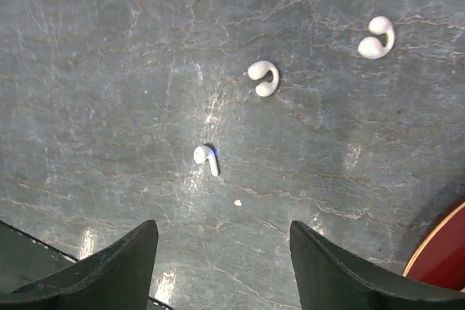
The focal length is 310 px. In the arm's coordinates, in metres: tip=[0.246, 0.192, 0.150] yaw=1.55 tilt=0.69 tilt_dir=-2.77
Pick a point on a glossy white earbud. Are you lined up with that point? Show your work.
Glossy white earbud: pixel (370, 47)
Going straight down, the gripper lands at: (270, 174)
Offset right in the image ≈ 0.072 m
Offset up in the image ≈ 0.100 m
Image right, in the arm's axes = (cos(yaw), sin(yaw)) = (cos(1.55), sin(1.55)) = (0.021, 1.000)
Image up, in the arm's axes = (-sin(yaw), cos(yaw)) = (-1.000, 0.021)
Move = offset right * image right + offset up * image up = 0.072 * (0.021, 1.000) + 0.100 * (-1.000, 0.021) = (-0.098, 0.074) m
New position = tip + move = (0.246, 0.192) + (-0.098, 0.074) = (0.148, 0.266) m
Distance to move = sqrt((-0.098)^2 + 0.074^2) = 0.123 m
Lined up (within 0.02 m)? 0.123 >= 0.02, so no
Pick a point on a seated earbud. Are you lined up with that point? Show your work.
Seated earbud: pixel (202, 153)
Going straight down, the gripper lands at: (270, 174)
Offset right in the image ≈ -0.061 m
Offset up in the image ≈ 0.018 m
Image right, in the arm's axes = (cos(yaw), sin(yaw)) = (cos(1.55), sin(1.55)) = (0.021, 1.000)
Image up, in the arm's axes = (-sin(yaw), cos(yaw)) = (-1.000, 0.021)
Move = offset right * image right + offset up * image up = -0.061 * (0.021, 1.000) + 0.018 * (-1.000, 0.021) = (-0.019, -0.061) m
New position = tip + move = (0.246, 0.192) + (-0.019, -0.061) = (0.227, 0.131) m
Distance to move = sqrt((-0.019)^2 + (-0.061)^2) = 0.064 m
Lined up (within 0.02 m)? 0.064 >= 0.02, so no
